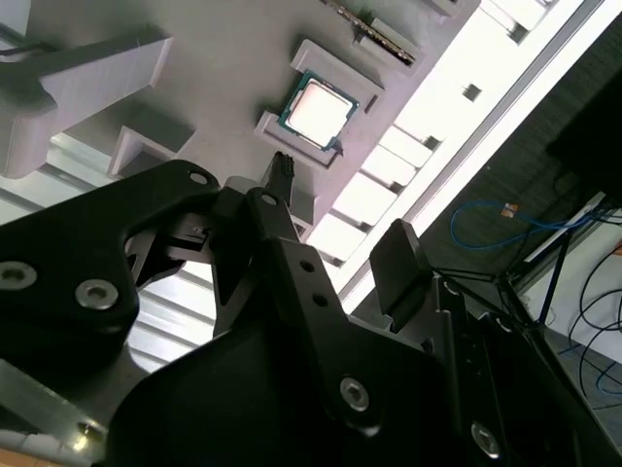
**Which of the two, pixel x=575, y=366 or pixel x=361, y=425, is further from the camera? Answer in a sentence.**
Between pixel x=361, y=425 and pixel x=575, y=366, the one that lies farther from the camera is pixel x=575, y=366.

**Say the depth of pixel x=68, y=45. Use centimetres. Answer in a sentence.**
The estimated depth of pixel x=68, y=45 from the camera is 23.0 centimeters.

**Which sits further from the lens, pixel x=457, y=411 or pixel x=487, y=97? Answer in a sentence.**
Of pixel x=487, y=97 and pixel x=457, y=411, the camera is farther from pixel x=487, y=97.

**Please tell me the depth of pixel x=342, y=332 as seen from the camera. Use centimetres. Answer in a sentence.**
The range from the camera to pixel x=342, y=332 is 7.8 centimeters.

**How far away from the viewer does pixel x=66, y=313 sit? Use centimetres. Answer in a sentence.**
The scene depth at pixel x=66, y=313 is 6.0 centimeters.

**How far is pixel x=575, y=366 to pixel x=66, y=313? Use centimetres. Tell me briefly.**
Straight-line distance, pixel x=575, y=366 to pixel x=66, y=313: 193.5 centimeters.

